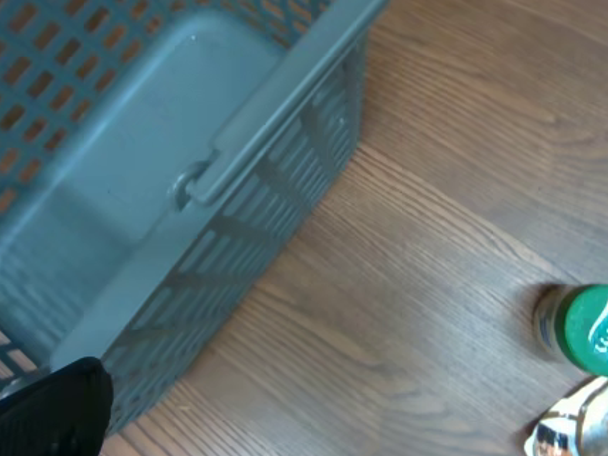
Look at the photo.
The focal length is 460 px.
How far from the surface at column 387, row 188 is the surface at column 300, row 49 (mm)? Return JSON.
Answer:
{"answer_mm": 252}
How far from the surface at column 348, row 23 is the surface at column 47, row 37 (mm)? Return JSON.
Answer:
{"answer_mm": 288}
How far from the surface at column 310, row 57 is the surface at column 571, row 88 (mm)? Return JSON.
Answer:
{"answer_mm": 338}
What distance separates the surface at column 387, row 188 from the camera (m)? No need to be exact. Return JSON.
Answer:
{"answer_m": 0.44}
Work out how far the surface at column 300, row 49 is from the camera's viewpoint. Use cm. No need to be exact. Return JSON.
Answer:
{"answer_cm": 20}
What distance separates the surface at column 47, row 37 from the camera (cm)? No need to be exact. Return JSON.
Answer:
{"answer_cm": 38}
